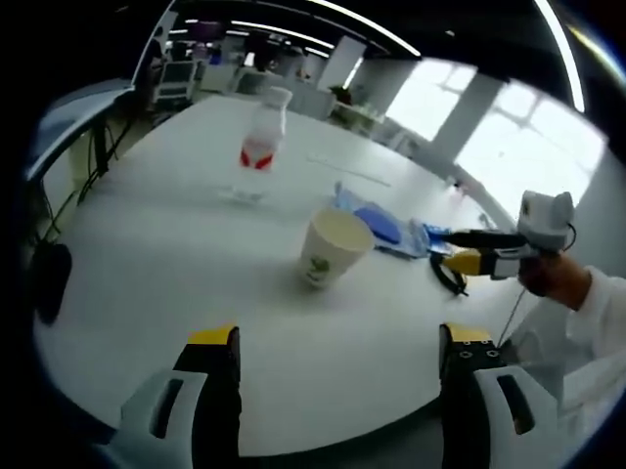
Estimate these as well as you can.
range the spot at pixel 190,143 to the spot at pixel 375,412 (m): 0.581
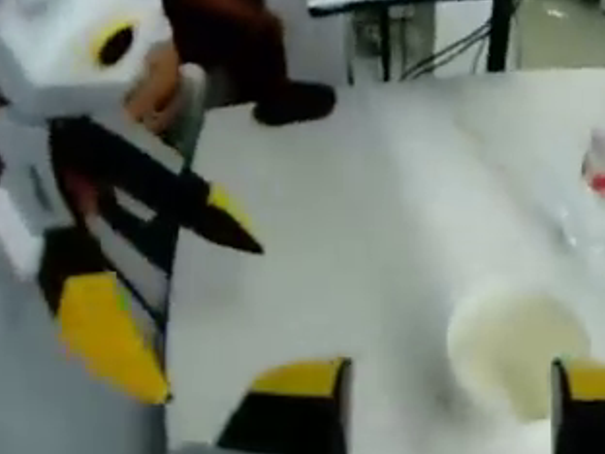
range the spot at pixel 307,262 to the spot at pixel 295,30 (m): 1.378
